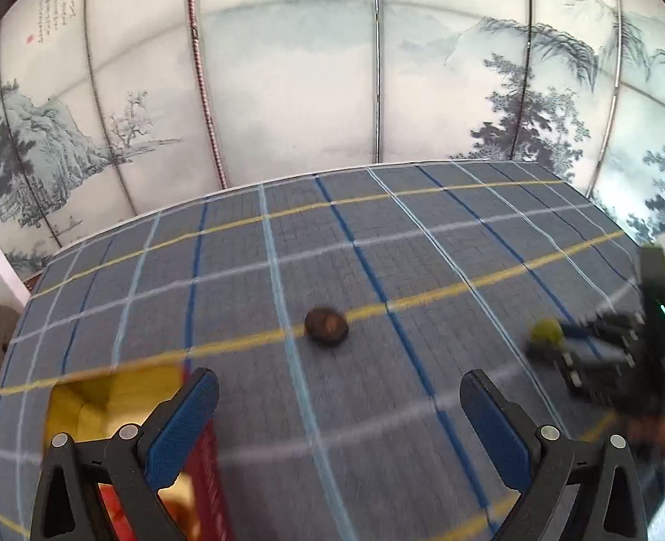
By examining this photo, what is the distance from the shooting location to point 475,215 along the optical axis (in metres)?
0.41

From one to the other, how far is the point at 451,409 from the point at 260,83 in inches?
32.25

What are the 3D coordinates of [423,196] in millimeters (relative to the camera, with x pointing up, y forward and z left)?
(124, 450, -150)

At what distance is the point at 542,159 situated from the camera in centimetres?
80.9

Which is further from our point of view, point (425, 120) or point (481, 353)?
point (425, 120)

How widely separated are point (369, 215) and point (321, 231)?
0.08 metres

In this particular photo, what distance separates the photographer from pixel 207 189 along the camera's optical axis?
2.749 ft

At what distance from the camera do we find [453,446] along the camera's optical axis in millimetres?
177

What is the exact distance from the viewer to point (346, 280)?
31.5cm

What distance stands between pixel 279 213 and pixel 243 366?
0.26 meters

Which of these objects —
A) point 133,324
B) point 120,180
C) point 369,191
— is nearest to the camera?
point 133,324

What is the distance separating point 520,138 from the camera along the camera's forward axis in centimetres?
77.1

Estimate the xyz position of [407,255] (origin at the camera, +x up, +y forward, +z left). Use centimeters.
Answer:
(1.9, 34.1, -9.2)

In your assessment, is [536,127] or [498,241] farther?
[536,127]

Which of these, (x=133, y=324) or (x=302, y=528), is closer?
(x=302, y=528)

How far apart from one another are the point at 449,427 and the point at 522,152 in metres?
1.02

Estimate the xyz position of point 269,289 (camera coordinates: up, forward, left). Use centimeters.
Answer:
(-2.1, 31.2, 7.0)

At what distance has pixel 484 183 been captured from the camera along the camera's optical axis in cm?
49.8

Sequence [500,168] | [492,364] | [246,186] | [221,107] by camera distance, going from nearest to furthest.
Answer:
1. [492,364]
2. [246,186]
3. [500,168]
4. [221,107]

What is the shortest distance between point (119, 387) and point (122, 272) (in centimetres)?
23.0

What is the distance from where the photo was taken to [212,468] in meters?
0.16

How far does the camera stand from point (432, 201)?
438mm

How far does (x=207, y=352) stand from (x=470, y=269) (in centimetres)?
30.8
